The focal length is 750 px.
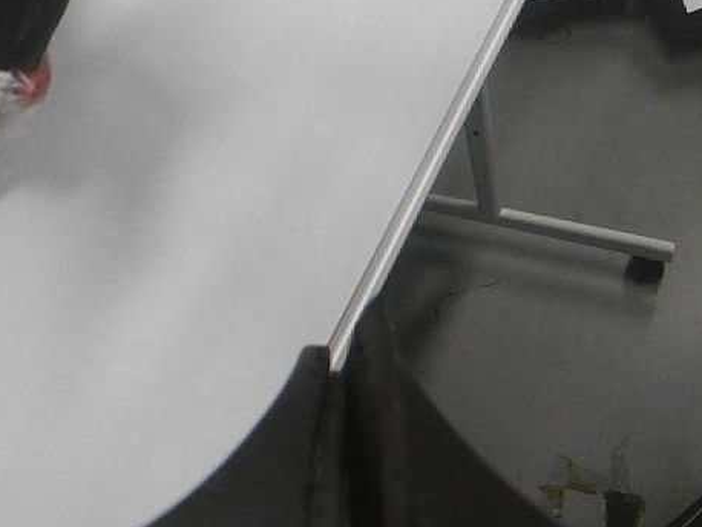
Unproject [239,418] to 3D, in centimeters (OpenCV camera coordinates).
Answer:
(-6.4, 8.9, 43.8)

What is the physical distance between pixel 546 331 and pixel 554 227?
0.582 ft

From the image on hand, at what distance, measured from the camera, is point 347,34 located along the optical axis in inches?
20.04

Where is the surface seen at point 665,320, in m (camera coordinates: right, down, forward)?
(0.515, 0.093, 1.241)

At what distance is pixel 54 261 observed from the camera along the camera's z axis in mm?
381

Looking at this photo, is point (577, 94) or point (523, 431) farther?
point (577, 94)

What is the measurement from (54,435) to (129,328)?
0.206 ft

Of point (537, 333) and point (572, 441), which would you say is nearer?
point (572, 441)

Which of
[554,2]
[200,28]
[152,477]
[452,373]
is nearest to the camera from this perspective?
[152,477]

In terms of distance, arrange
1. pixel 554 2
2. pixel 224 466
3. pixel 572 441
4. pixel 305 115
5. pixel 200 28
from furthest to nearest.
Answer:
pixel 554 2, pixel 572 441, pixel 305 115, pixel 200 28, pixel 224 466

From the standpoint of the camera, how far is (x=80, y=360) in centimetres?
38.5

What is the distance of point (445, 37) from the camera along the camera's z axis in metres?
0.57

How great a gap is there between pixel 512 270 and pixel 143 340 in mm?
1039

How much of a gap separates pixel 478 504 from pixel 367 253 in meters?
0.43

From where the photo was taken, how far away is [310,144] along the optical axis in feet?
1.58

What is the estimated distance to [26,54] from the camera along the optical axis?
321 millimetres

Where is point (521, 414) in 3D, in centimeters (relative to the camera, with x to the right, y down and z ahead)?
(27.1, 23.8, 120.7)

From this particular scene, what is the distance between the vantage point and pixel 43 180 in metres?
0.38

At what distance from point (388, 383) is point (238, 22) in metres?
0.40

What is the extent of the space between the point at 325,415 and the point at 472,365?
120.0 centimetres

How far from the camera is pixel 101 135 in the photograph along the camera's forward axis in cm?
40.1

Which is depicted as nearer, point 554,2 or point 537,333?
point 537,333

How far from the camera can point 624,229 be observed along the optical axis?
136.1 cm
